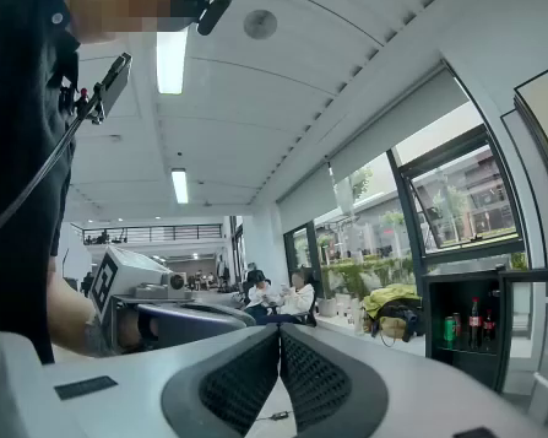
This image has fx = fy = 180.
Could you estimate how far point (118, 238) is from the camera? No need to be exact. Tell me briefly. Maybe 13 feet.
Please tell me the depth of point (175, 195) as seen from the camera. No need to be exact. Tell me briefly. Looks like 10 feet.
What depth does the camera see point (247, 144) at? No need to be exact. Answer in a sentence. It's about 8 feet away.
